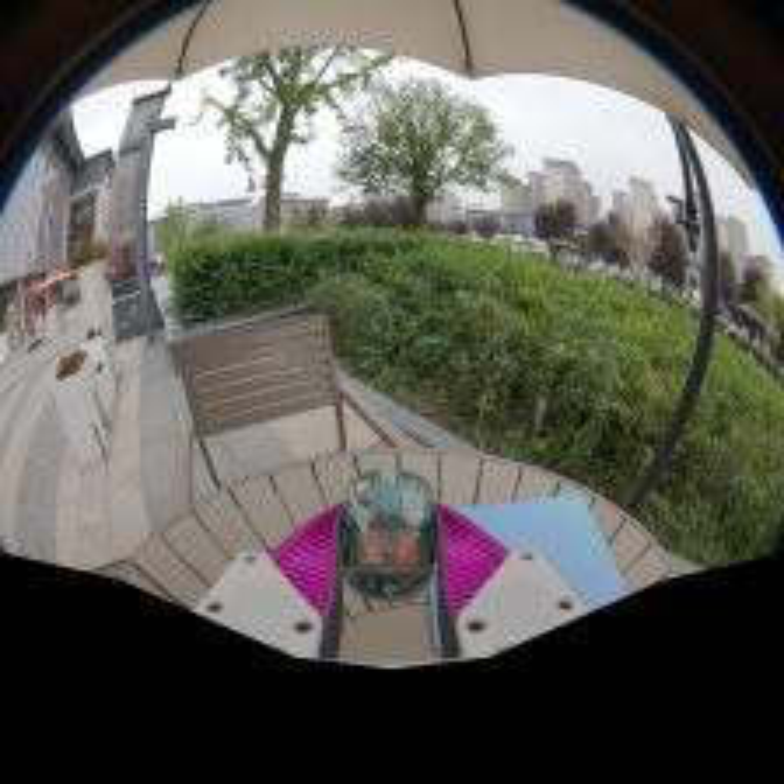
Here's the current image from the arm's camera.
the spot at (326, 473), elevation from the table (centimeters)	0.0
